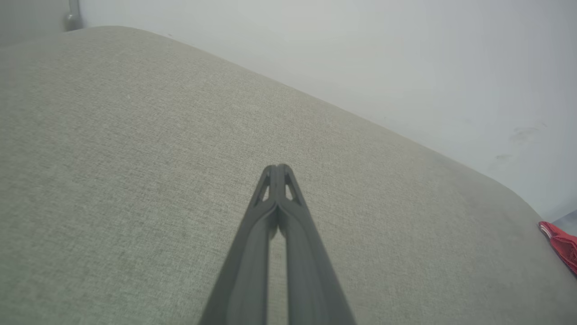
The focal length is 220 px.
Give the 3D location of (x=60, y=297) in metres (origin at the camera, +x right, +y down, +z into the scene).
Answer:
(-0.140, 0.087, 0.124)

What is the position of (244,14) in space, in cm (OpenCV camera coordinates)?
(-11.7, -37.0, 57.2)

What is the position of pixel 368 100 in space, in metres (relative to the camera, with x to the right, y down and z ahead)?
(0.241, -0.165, 0.670)

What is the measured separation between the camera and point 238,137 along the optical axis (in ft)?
0.875

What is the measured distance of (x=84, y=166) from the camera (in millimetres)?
176

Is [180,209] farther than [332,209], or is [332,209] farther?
[332,209]

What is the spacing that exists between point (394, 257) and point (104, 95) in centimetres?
36.2

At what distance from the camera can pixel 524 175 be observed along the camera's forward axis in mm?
763

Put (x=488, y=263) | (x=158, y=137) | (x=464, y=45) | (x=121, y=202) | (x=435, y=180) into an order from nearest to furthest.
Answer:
(x=121, y=202) < (x=158, y=137) < (x=488, y=263) < (x=435, y=180) < (x=464, y=45)

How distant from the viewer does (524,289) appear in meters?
0.275

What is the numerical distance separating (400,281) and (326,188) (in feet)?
0.387

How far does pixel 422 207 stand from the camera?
307 mm

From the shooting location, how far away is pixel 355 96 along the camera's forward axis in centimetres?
66.6

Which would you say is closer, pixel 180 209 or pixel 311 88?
pixel 180 209

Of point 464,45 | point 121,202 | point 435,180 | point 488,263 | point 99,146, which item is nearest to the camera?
point 121,202

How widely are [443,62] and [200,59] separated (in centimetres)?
61.0

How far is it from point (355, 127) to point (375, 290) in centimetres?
28.9

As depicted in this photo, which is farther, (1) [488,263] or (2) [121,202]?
(1) [488,263]

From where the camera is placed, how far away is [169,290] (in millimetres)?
147

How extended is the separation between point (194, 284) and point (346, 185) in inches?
7.67

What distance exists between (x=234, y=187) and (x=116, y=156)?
108mm

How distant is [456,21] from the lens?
0.525 metres

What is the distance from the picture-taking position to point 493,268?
277 millimetres
